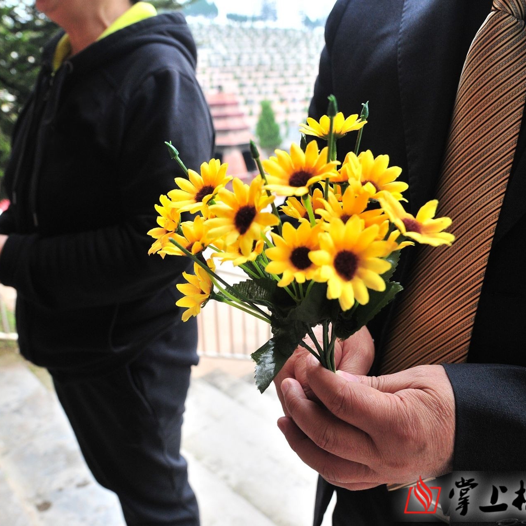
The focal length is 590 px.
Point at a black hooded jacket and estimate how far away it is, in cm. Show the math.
Pixel: (102, 196)
Edge pixels: (70, 370), (136, 23)
Span in the image = √((136 − 70)² + (370 − 23)²) = 353 px
Actual span ≈ 66.0 cm
Depth = focal length × actual span / span in the image = 590 × 66.0 / 353 = 110.3 cm
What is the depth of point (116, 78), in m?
1.071
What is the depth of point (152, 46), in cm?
108.5
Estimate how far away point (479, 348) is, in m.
0.715
